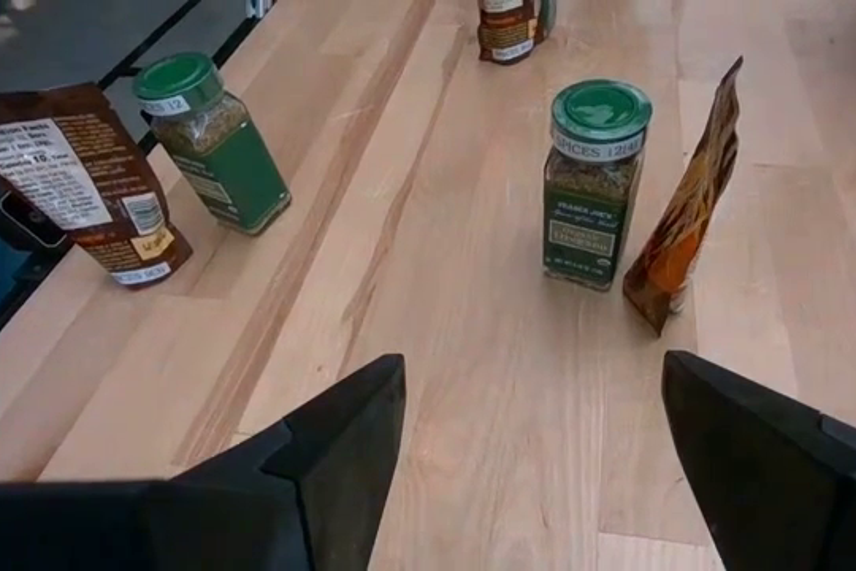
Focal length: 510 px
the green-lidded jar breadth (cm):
4
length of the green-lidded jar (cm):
11
